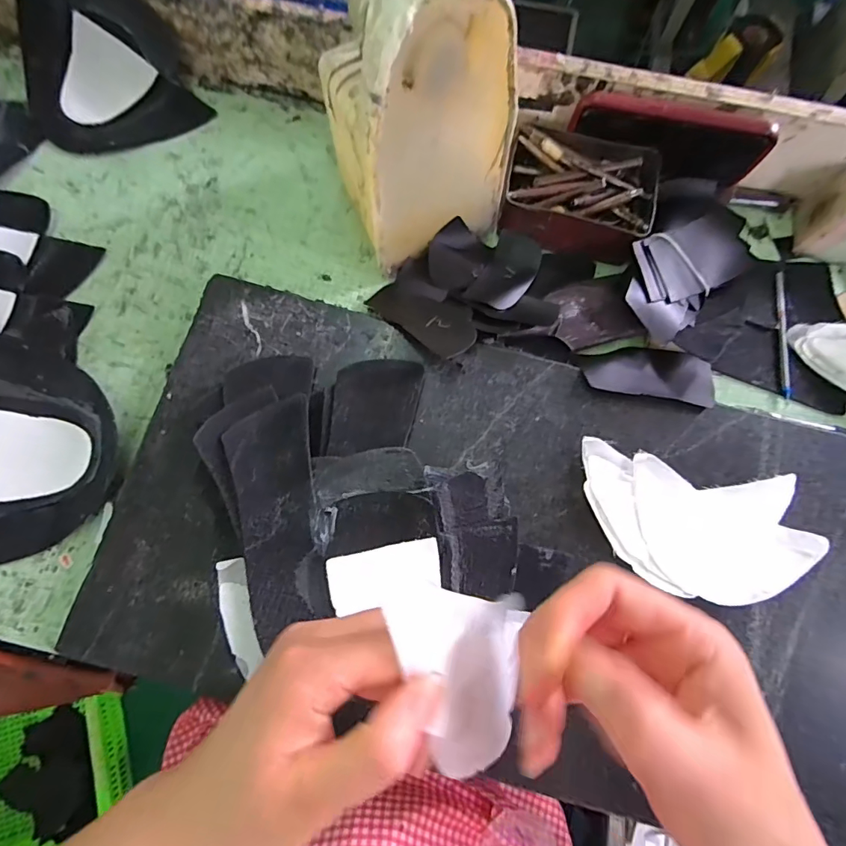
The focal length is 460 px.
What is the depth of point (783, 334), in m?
0.41
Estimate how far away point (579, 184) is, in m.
0.39
